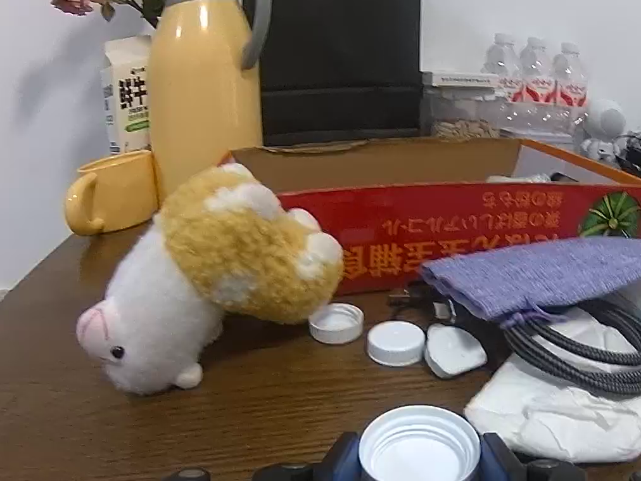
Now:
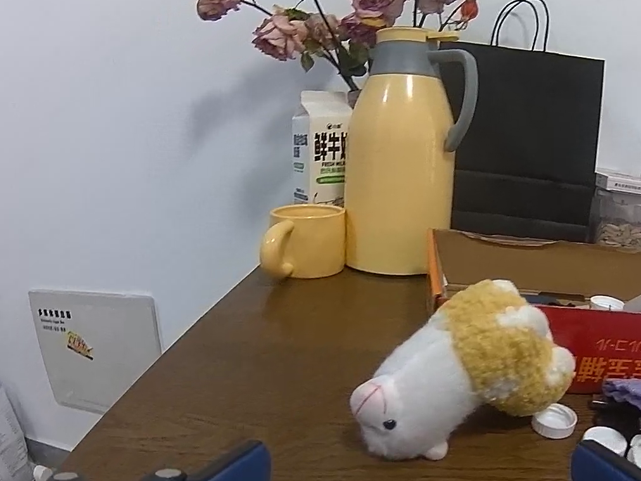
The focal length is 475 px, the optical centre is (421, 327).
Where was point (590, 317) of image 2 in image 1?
[366, 197]
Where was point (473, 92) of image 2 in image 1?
[266, 4]
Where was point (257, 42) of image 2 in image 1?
[55, 2]
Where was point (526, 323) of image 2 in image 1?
[241, 203]
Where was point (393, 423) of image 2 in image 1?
[121, 349]
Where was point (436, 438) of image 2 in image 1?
[180, 361]
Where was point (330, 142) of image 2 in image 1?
[135, 88]
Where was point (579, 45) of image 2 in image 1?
out of view
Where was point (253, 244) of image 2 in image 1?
hidden
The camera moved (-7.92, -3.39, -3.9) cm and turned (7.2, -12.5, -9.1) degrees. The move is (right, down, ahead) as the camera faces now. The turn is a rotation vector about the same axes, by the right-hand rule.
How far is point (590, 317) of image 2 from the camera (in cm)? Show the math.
Match in image 1: (366, 197)
Lens distortion: too large to triangulate
Estimated depth ≈ 31.3 cm
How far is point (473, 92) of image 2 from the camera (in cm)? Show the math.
Match in image 1: (266, 4)
Lens distortion: too large to triangulate
Estimated depth ≈ 49.9 cm
